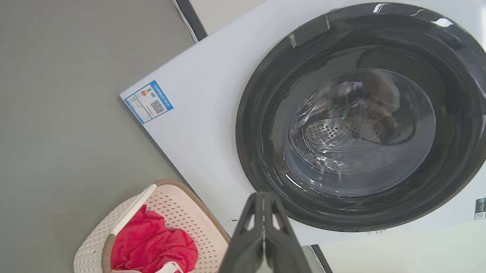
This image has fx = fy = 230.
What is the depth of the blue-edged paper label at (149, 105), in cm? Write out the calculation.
Physical size ≈ 7.1 cm
Edges: (139, 90), (156, 116)
Apparent size = √((156 - 139)² + (116 - 90)²) = 31 px
Distance from the camera = focal length × physical size / apparent size = 230 × 7.1 / 31 = 52.7 cm
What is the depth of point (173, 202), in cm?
53.4
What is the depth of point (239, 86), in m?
0.48
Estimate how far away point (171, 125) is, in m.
0.58
